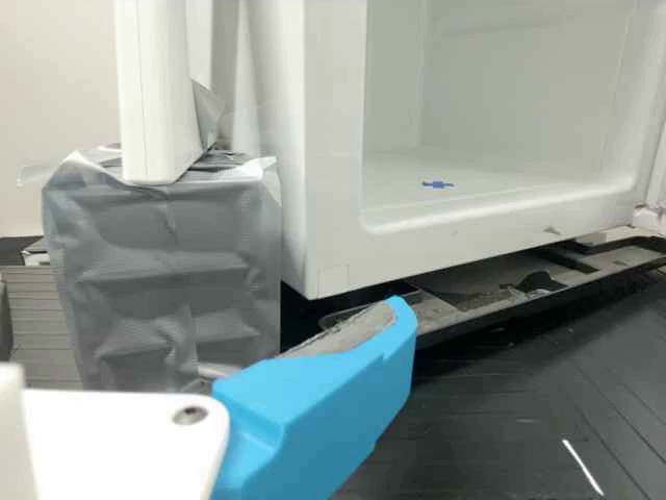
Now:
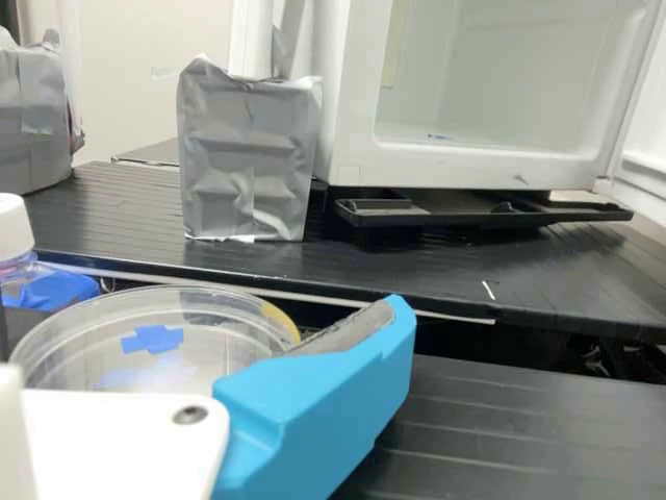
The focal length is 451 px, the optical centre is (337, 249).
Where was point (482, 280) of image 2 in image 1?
[563, 439]
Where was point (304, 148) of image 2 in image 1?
[263, 264]
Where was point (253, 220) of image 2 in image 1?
[199, 377]
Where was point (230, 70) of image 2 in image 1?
[125, 170]
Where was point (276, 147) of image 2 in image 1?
[219, 271]
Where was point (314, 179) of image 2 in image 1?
[285, 286]
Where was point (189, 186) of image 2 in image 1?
[89, 353]
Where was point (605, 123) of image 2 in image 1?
[640, 142]
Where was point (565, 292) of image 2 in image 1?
out of view
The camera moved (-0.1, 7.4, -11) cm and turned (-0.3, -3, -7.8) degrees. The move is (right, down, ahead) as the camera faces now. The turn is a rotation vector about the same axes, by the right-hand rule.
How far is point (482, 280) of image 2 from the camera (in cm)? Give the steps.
Same point in image 1: (563, 439)
Lens distortion: small
Corrected for the turn = (563, 439) rotated by (0.3, 3, 7.8) degrees = (564, 472)
Disparity in y = 472 - 280 = 192 px
Pixels from centre = 472 - 249 = 223 px
Depth = (focal length · move down - pixels from centre · move ahead) / disparity = (451 · 7.4 - 223 · (-11)) / 192 = (3337.4 - (-2453)) / 192 = 5790.4 / 192 = 30.2 cm
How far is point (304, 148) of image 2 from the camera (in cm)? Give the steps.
Same point in image 1: (263, 264)
Lens distortion: small
Corrected for the turn = (263, 264) rotated by (0.3, 3, 7.8) degrees = (286, 253)
Disparity in y = 253 - 148 = 105 px
Pixels from centre = 253 - 249 = 4 px
Depth = (focal length · move down - pixels from centre · move ahead) / disparity = (451 · 7.4 - 4 · (-11)) / 105 = (3337.4 - (-44)) / 105 = 3381.4 / 105 = 32.2 cm
